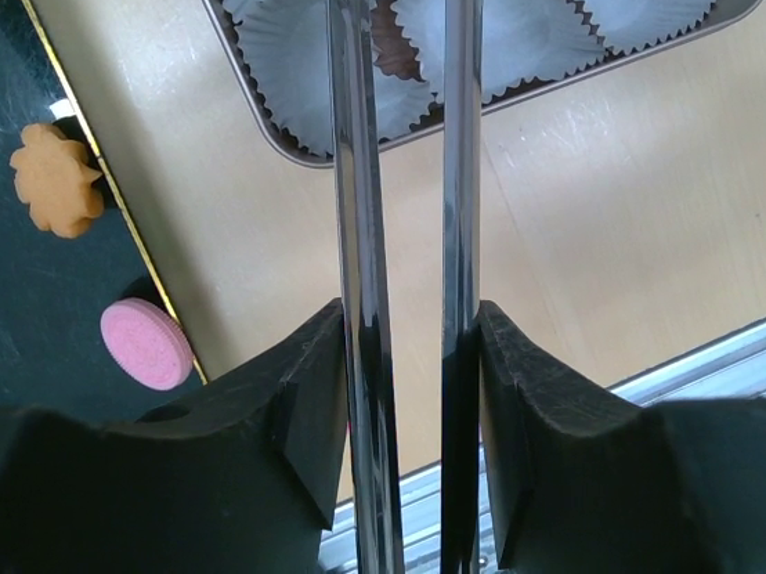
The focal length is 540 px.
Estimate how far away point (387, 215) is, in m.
0.25
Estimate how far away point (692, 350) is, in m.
0.30
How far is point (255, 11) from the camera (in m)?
0.19
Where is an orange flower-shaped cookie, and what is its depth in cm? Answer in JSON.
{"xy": [54, 179], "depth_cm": 20.3}
